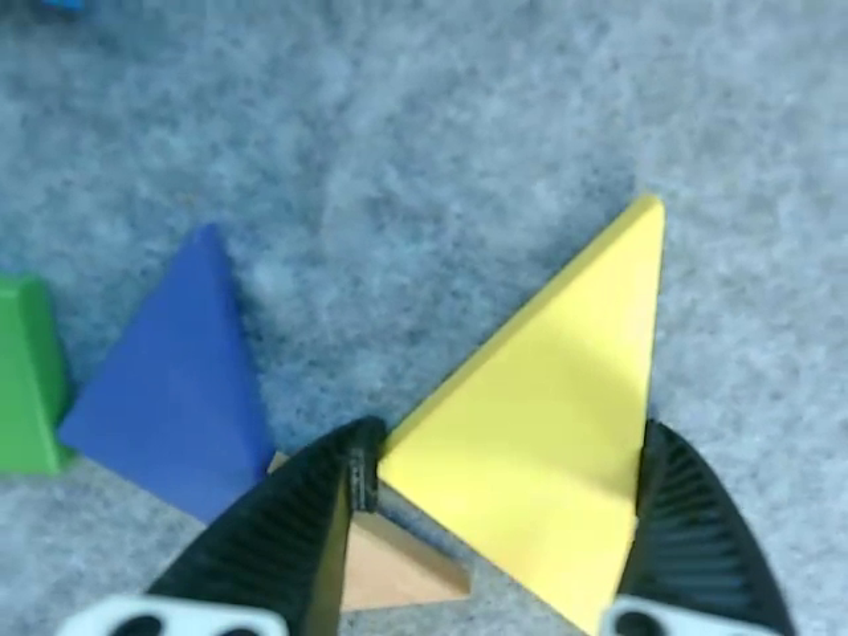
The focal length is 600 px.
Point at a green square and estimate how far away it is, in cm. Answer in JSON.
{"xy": [27, 383], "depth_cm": 10.3}
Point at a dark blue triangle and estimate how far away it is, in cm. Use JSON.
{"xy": [172, 383], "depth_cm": 10.1}
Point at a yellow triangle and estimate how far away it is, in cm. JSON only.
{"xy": [542, 465], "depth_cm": 10.9}
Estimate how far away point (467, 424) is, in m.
0.11
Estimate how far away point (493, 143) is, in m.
0.09
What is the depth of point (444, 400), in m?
0.10
